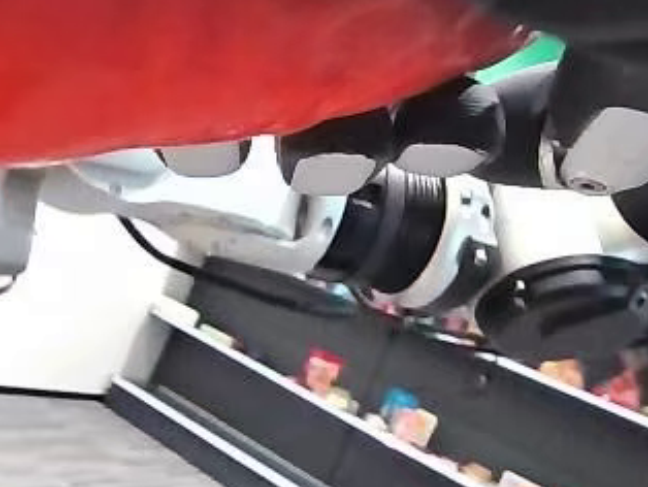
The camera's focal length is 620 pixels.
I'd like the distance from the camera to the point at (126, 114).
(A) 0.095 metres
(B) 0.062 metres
B

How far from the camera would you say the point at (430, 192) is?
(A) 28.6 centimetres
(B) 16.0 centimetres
A

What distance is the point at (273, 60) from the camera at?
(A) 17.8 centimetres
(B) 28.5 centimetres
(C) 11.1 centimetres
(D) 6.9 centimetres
D

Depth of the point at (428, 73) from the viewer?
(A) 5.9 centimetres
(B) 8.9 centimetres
B

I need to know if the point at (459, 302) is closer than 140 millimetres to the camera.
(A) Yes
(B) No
B

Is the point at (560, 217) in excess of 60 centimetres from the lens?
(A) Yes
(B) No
B

